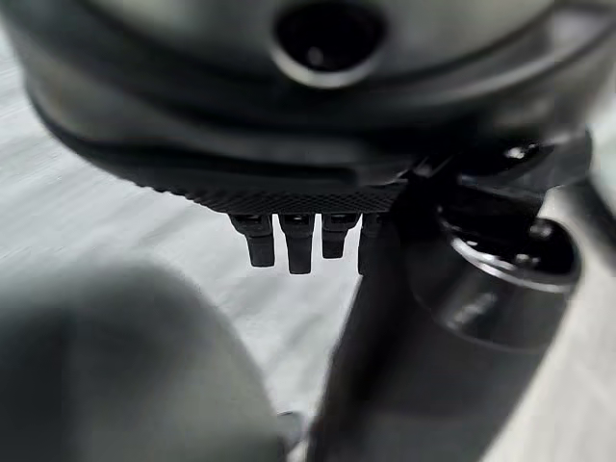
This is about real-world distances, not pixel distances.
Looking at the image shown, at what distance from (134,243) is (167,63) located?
53.3 centimetres

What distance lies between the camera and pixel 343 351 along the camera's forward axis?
79mm

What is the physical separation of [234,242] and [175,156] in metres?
0.506

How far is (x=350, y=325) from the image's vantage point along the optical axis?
78 mm

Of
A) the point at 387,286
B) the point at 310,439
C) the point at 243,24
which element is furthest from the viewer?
the point at 310,439

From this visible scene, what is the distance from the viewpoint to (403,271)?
0.059 metres

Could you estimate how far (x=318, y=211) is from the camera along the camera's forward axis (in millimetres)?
86

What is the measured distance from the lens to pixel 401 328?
60 mm

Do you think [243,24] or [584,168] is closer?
[243,24]

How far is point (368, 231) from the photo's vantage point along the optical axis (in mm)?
102

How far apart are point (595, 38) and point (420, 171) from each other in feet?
0.106

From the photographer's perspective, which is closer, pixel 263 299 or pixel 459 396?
pixel 459 396

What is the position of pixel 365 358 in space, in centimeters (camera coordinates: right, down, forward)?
(1.0, 2.7, 6.8)

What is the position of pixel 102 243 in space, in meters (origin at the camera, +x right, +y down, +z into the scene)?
(-0.355, 0.003, 0.473)

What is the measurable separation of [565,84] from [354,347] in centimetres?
6.7

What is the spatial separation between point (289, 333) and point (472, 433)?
516 millimetres

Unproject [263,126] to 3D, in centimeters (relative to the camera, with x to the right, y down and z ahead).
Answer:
(-1.1, -2.1, 5.3)

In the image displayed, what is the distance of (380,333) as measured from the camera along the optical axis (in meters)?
0.065

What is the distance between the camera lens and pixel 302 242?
15.3cm

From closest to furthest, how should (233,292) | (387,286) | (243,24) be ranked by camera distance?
(243,24)
(387,286)
(233,292)

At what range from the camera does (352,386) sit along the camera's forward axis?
0.236 ft

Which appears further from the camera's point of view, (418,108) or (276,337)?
(276,337)

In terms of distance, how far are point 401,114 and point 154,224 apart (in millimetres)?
550
